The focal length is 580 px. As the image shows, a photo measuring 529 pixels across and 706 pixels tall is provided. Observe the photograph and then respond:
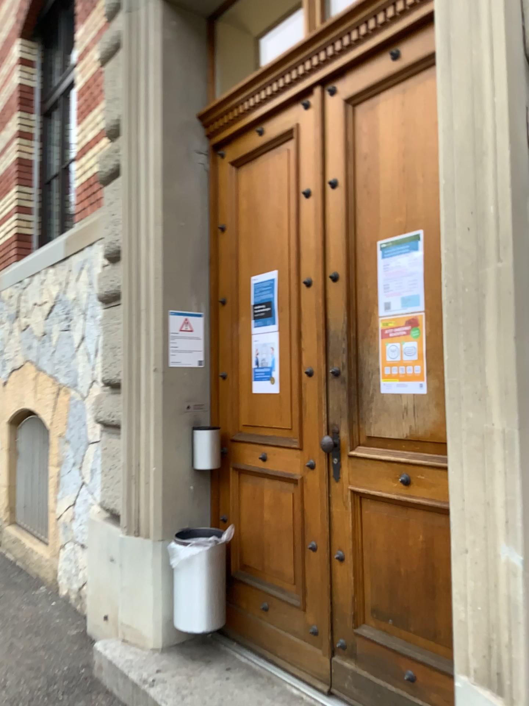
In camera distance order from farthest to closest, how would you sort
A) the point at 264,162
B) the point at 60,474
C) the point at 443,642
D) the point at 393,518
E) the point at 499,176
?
the point at 60,474
the point at 264,162
the point at 393,518
the point at 443,642
the point at 499,176

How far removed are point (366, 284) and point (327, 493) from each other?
882mm

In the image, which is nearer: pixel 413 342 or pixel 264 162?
pixel 413 342

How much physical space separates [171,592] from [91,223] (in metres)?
2.54

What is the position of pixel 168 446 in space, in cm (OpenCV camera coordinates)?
(-49, 53, 302)

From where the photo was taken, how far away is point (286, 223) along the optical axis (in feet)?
9.01

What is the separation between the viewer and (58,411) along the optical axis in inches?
172

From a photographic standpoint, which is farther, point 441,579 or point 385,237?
point 385,237

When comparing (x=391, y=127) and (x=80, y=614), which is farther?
(x=80, y=614)

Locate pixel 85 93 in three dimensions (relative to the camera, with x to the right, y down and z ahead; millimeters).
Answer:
(-1416, -2000, 4633)

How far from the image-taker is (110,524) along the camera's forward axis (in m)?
3.42

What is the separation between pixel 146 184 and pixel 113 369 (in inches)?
43.3

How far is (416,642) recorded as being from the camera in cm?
207

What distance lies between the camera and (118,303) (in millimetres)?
3430

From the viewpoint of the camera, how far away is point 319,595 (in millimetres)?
2500

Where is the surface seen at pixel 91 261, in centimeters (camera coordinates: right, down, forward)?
(-129, -62, 436)

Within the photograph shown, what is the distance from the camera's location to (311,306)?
2617mm

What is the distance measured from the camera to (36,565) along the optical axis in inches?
184

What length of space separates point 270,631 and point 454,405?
67.9 inches

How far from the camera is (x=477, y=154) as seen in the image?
150 centimetres

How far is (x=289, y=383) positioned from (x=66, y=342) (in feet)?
7.67

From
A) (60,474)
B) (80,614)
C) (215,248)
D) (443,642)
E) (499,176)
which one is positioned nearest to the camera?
(499,176)

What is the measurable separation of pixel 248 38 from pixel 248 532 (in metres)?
2.76
